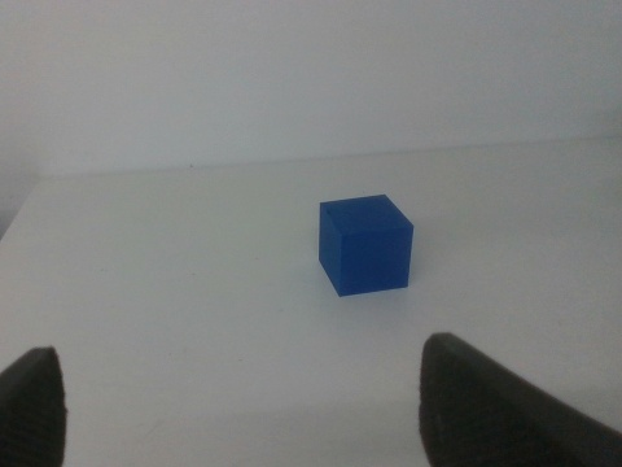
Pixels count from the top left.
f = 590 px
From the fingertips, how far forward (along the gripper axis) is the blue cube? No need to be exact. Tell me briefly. Close to 272 mm.
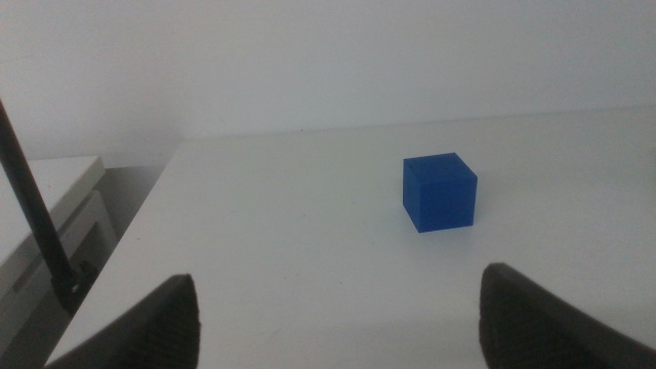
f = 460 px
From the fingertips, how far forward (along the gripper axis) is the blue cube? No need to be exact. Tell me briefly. Close to 267 mm.
